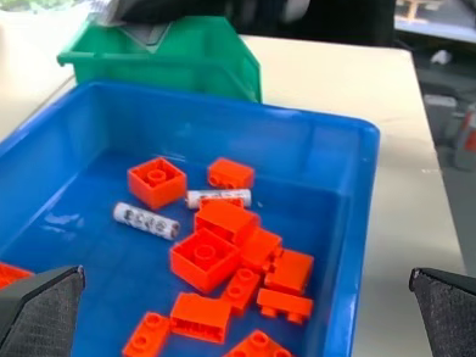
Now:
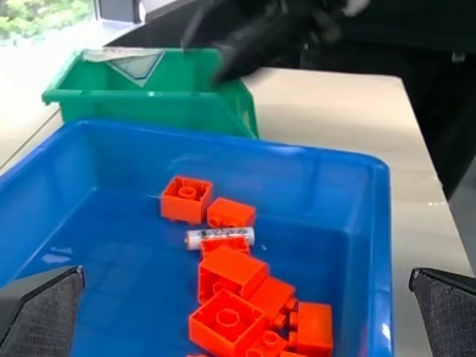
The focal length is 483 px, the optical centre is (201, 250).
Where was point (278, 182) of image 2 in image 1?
[276, 144]
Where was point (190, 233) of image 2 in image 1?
[190, 193]
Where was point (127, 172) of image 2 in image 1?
[135, 132]
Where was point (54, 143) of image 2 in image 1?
[67, 102]
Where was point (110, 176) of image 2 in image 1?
[119, 135]
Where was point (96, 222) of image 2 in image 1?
[105, 177]
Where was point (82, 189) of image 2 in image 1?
[93, 147]
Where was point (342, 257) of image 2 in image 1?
[332, 215]
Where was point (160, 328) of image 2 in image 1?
[158, 270]
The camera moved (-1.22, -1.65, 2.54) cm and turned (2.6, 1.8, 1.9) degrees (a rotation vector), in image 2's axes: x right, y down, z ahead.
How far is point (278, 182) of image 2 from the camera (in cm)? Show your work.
Same point in image 1: (276, 144)
Lens distortion: small
Without the rotation = (276, 144) rotated by (-2.6, -1.8, -1.9) degrees = (257, 165)
Shift in x = 257 - 278 = -21 px
Pixels from centre = 257 - 201 = 56 px
Depth = (focal length * move right - pixels from centre * move ahead) / shift = (483 * (-1.22) - 56 * 2.54) / (-21) = (-589.26 - 142.24) / (-21) = -731.5 / (-21) = 34.8 cm
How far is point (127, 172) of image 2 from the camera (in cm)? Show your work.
Same point in image 1: (135, 132)
Lens distortion: small
Without the rotation = (135, 132) rotated by (-2.6, -1.8, -1.9) degrees = (117, 157)
Shift in y = 157 - 172 = -15 px
Pixels from centre = 157 - 250 = -93 px
Depth = (focal length * move down - pixels from centre * move ahead) / shift = (483 * (-1.65) - (-93) * 2.54) / (-15) = (-796.95 - (-236.22)) / (-15) = -560.73 / (-15) = 37.4 cm
